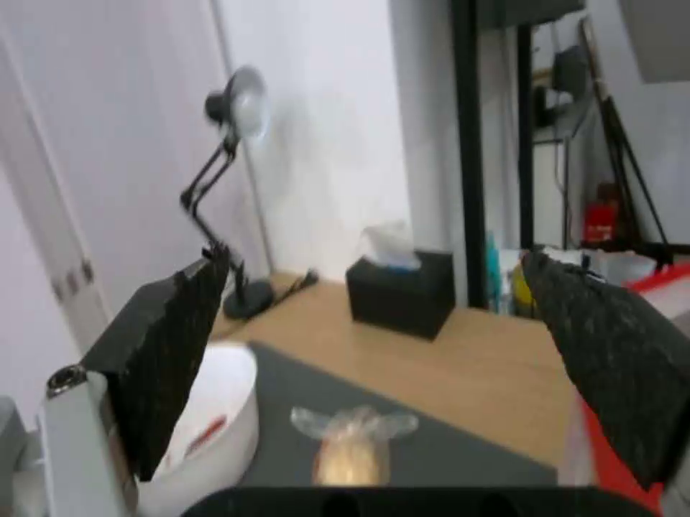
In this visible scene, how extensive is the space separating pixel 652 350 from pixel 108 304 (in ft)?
3.974

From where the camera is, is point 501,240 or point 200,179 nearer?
point 200,179

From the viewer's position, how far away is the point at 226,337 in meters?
0.869

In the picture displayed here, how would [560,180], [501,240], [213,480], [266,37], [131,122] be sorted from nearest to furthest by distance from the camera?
[213,480]
[266,37]
[131,122]
[501,240]
[560,180]

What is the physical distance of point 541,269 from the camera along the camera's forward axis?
114mm

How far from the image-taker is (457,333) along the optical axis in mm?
683

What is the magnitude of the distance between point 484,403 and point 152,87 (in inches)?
42.82

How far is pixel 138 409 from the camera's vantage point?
0.077 meters

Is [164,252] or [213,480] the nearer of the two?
[213,480]

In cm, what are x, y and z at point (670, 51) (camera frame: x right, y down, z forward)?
(116.6, -56.0, 125.3)

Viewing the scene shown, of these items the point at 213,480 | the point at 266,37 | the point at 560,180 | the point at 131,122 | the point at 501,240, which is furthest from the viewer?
the point at 560,180

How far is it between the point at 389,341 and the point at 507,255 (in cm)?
62.6

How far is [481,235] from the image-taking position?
32.58 inches

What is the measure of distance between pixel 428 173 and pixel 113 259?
0.914 metres

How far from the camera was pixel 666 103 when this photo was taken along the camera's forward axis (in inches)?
79.73

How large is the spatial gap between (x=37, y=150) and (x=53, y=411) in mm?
1097

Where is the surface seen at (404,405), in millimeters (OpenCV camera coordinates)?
(94, 179, 567)

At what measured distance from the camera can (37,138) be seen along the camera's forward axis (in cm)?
86.2

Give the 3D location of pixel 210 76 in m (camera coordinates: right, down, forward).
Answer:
(-0.398, -0.401, 1.019)

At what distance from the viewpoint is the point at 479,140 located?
0.775 meters

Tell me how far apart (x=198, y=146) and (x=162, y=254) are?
0.288 metres

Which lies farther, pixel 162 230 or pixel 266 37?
pixel 162 230

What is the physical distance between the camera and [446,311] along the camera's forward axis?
72.9 cm
